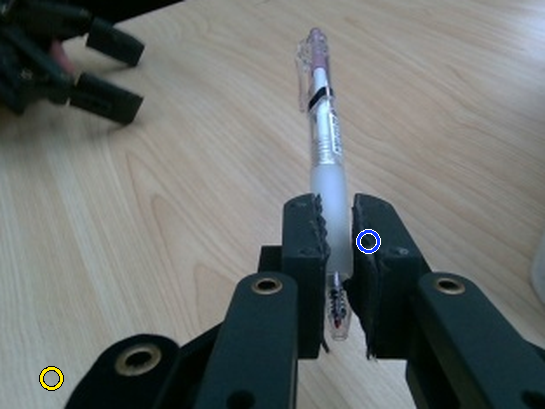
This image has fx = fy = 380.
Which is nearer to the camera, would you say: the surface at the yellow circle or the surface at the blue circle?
Between the surface at the blue circle and the surface at the yellow circle, the nearer to the camera turns out to be the surface at the blue circle.
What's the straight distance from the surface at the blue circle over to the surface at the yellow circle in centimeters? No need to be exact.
The distance from the surface at the blue circle to the surface at the yellow circle is 15 centimetres.
